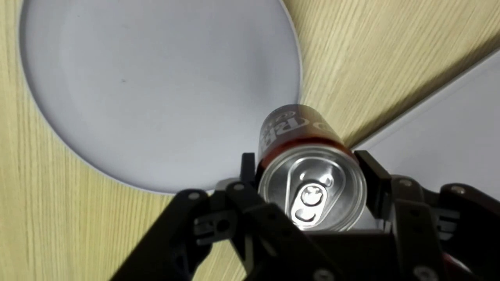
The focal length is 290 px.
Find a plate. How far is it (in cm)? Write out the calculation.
Position in the image: (156, 97)
Endpoints: (33, 96), (299, 96)
Size in pixels = 299 − 33 = 266 px
Actual size ≈ 26.3 cm
Distance = focal length × actual size ÷ size in pixels = 290 × 26.3 ÷ 266 = 28.7 cm
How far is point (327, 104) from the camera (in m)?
0.300
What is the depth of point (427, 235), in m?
0.088
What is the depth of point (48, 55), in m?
0.271
